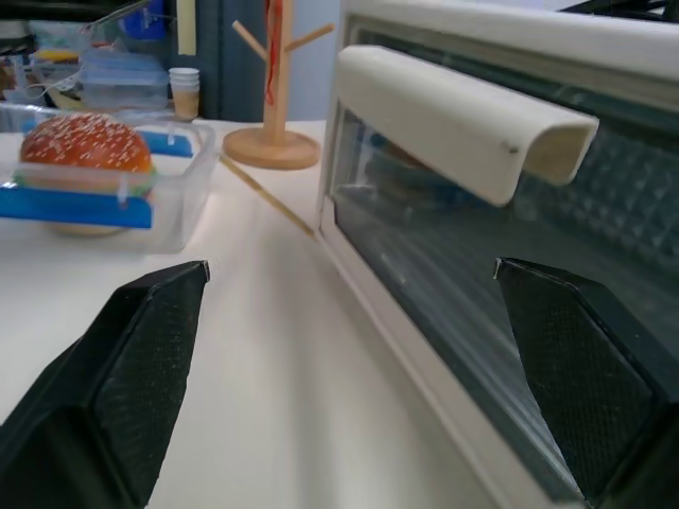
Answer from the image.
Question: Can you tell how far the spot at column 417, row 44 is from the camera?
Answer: About 21.5 centimetres.

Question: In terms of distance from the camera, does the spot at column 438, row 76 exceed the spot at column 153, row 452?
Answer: Yes.

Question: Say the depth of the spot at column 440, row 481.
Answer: About 19.2 centimetres.

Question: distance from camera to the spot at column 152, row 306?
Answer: About 7.2 centimetres.

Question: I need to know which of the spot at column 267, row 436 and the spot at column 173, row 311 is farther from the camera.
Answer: The spot at column 267, row 436.

